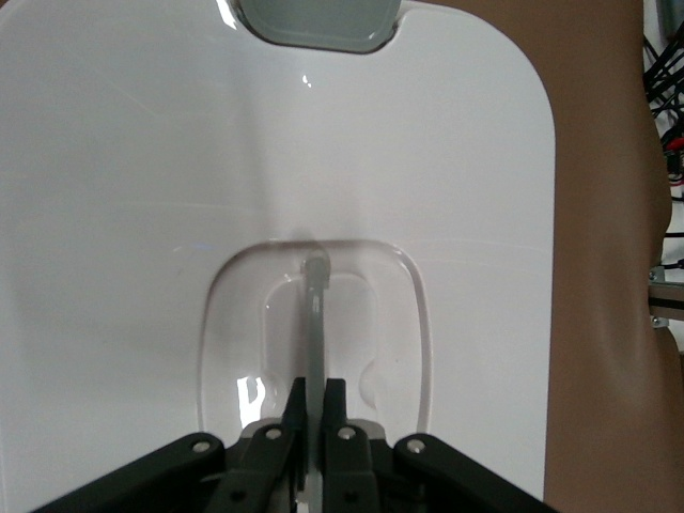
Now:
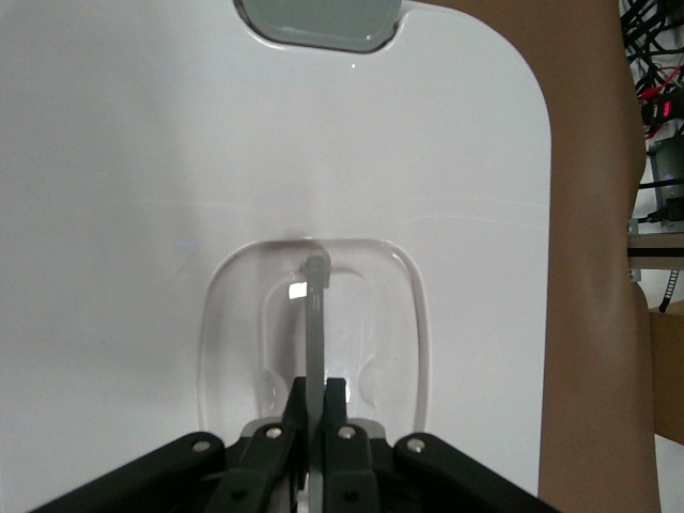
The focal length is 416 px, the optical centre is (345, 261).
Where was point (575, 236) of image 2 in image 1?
[593, 287]
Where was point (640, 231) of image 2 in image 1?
[668, 279]
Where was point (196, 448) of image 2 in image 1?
on the gripper
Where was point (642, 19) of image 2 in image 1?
[670, 72]
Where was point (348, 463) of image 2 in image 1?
on the gripper
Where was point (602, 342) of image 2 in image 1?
[624, 384]
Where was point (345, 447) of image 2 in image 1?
on the gripper
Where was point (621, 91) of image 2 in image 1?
[644, 145]
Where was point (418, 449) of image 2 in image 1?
on the gripper
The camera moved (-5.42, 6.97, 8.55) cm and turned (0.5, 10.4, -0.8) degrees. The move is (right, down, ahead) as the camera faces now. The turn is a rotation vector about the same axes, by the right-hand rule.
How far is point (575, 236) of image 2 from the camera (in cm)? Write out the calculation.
Same point in image 1: (593, 287)
Lens distortion: small
With the camera's turn undone = (593, 287) rotated by (-0.5, -10.4, 0.8) degrees = (499, 291)
Disparity in x = 499 − 575 = -76 px
Pixels from centre = 499 − 345 = 154 px
Depth = (focal length × move right − pixels from centre × move ahead) ÷ disparity = (416 × (-5.42) − 154 × 8.55) ÷ (-76) = (-2254.72 − 1316.7) ÷ (-76) = -3571.42 ÷ (-76) = 47.0 cm
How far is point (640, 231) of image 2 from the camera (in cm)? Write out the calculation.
Same point in image 1: (668, 279)
Lens distortion: small
With the camera's turn undone = (668, 279) rotated by (-0.5, -10.4, 0.8) degrees = (561, 284)
Disparity in x = 561 − 640 = -79 px
Pixels from centre = 561 − 345 = 216 px
Depth = (focal length × move right − pixels from centre × move ahead) ÷ disparity = (416 × (-5.42) − 216 × 8.55) ÷ (-79) = (-2254.72 − 1846.8) ÷ (-79) = -4101.52 ÷ (-79) = 51.9 cm
